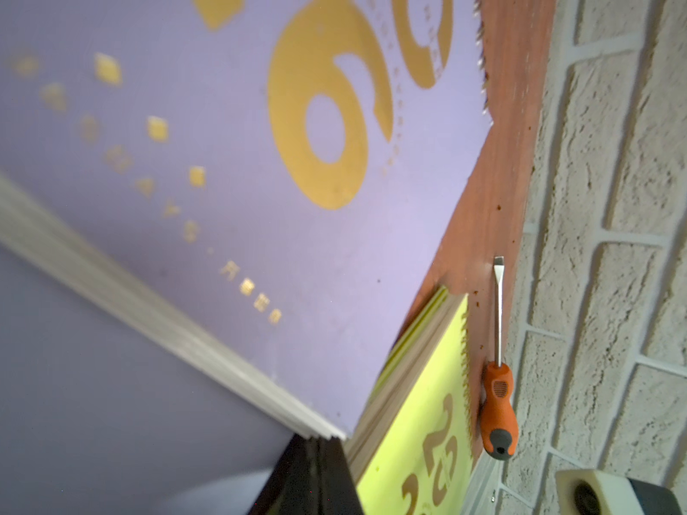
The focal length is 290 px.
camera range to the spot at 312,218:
0.073 metres.
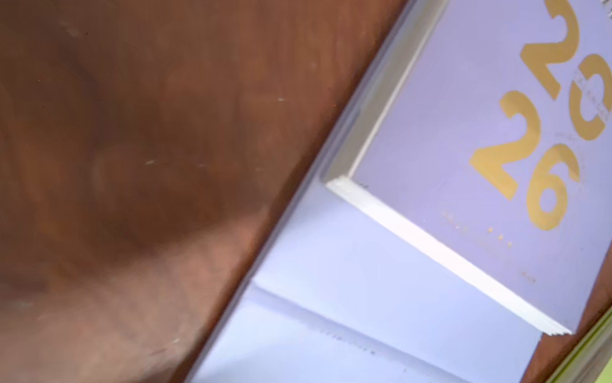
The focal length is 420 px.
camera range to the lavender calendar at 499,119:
0.146 metres.
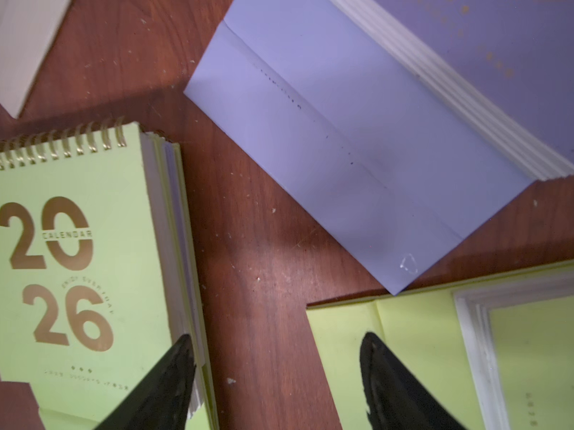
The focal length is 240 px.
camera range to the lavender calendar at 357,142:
0.116 metres.
